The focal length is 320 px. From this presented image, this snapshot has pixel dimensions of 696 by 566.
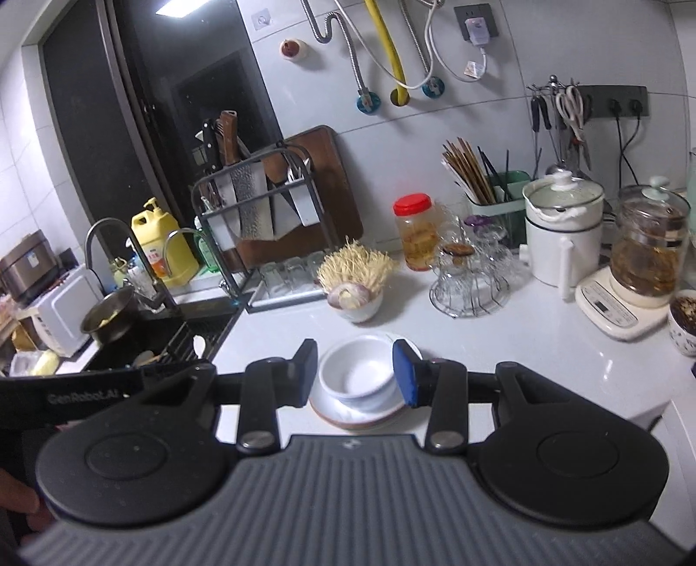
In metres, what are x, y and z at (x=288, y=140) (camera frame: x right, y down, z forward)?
(-0.160, -0.313, 0.742)

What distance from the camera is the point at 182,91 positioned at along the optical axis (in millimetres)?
839

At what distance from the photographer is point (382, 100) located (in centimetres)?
68.2

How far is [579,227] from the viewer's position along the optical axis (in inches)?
18.60

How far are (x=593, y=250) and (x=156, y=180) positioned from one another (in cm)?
131.0

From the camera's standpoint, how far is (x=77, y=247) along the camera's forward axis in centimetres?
107.4

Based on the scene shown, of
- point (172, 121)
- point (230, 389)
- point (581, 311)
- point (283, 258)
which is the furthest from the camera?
point (172, 121)

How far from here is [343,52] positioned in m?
0.629

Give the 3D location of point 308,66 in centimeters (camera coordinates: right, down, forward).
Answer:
(-10.5, -47.9, 65.8)

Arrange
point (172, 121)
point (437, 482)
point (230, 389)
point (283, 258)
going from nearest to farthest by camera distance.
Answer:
point (437, 482) → point (230, 389) → point (283, 258) → point (172, 121)

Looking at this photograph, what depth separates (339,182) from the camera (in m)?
0.754

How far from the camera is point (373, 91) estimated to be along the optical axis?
67.2 centimetres

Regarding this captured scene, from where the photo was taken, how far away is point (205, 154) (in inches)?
25.05

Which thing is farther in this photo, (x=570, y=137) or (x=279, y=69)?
(x=279, y=69)

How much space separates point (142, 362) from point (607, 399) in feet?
4.610

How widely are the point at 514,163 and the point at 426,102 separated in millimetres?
266

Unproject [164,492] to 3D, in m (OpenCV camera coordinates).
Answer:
(-0.031, 0.037, 0.036)

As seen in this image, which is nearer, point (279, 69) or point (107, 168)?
point (279, 69)

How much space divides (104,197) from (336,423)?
1338 millimetres

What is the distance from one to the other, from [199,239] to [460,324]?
2.801 feet

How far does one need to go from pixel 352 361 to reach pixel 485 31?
28.99 inches

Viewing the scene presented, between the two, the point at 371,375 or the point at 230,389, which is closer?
the point at 230,389

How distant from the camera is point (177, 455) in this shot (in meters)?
0.045
